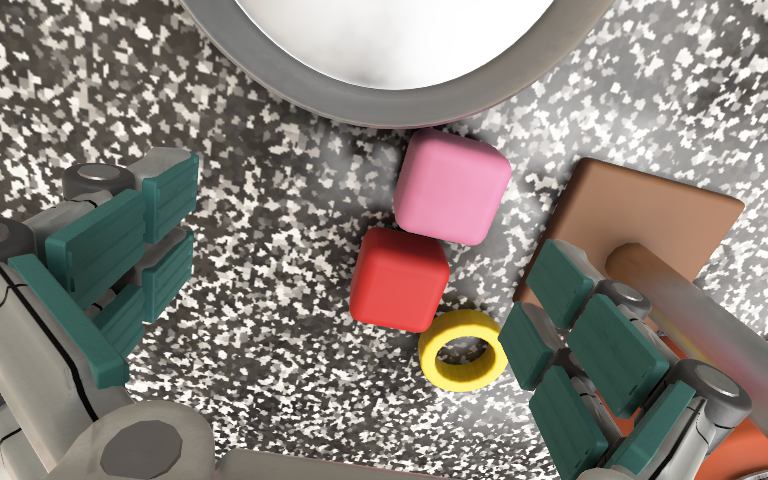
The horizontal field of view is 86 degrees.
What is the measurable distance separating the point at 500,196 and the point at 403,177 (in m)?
0.05

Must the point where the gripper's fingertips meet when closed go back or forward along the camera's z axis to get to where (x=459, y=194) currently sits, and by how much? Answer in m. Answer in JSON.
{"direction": "forward", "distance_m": 0.043}

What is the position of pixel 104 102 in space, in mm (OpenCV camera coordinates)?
(-139, -68, 204)

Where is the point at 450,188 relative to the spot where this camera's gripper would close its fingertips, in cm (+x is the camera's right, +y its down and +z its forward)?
(3.7, -3.0, 4.1)

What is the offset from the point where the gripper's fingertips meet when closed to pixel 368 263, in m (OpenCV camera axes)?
(-0.002, 0.006, 0.060)

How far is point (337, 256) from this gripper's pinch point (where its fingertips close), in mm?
102

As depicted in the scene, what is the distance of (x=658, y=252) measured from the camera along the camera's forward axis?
0.24 meters

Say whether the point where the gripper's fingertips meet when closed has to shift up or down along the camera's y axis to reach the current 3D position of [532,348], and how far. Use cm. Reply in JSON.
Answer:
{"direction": "down", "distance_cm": 3.1}

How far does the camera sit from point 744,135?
222 millimetres

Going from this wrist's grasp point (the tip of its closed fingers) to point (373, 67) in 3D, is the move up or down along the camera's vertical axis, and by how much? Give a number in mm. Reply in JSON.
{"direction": "up", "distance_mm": 89}

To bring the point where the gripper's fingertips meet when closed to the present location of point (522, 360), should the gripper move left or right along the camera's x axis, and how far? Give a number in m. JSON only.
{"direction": "right", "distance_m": 0.055}

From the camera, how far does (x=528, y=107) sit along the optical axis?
0.21m

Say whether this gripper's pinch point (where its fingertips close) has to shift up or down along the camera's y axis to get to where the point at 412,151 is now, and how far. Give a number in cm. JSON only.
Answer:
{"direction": "up", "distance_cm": 4.8}

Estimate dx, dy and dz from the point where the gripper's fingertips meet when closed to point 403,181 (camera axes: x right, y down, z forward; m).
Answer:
(0.016, -0.035, 0.052)

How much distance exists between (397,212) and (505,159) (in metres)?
0.06

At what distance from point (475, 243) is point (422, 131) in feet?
0.20

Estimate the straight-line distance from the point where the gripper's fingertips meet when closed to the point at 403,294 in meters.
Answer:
0.07

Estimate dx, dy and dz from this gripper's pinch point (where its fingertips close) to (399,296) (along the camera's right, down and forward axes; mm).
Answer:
(14, 24, 68)

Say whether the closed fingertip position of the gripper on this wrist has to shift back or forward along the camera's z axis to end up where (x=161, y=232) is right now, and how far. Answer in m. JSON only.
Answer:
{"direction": "back", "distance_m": 0.035}

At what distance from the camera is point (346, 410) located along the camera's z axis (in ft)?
1.01
